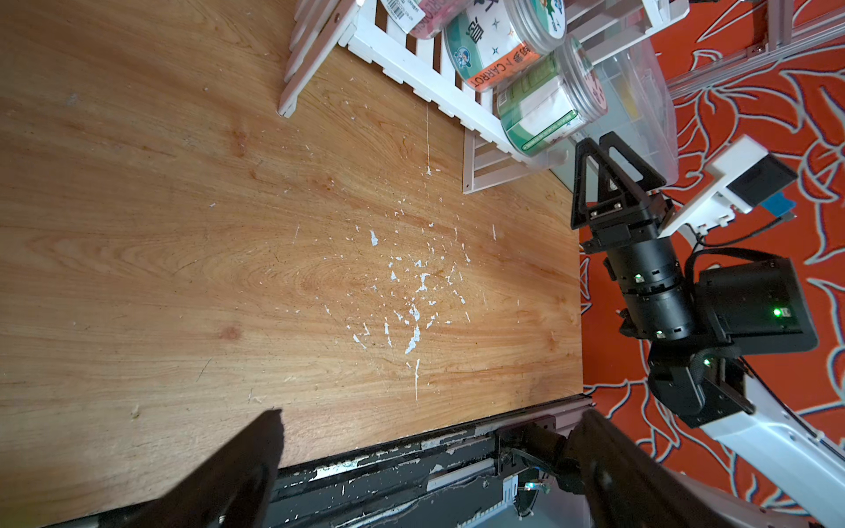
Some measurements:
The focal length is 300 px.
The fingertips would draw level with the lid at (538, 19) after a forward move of 0.24 meters.
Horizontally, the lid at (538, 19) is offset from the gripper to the right.
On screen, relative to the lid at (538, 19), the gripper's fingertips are lower.
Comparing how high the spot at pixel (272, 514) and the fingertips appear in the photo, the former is lower.
